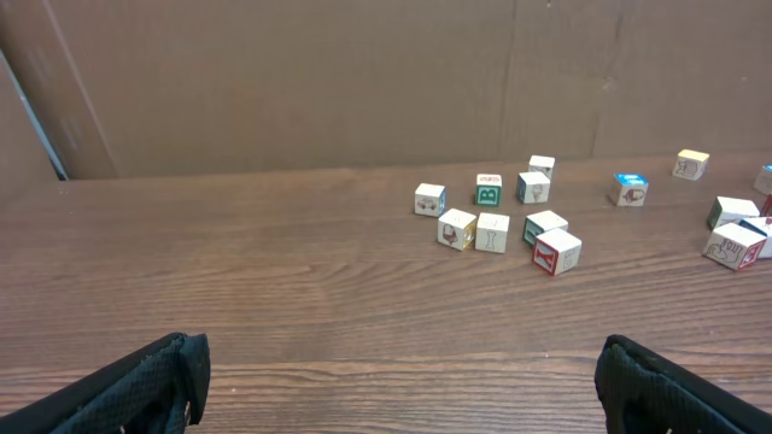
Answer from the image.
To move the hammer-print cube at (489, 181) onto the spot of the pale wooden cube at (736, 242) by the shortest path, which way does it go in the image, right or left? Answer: Right
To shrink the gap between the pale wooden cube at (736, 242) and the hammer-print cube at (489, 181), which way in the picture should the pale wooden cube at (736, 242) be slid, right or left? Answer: Left
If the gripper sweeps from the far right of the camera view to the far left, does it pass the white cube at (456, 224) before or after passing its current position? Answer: Before
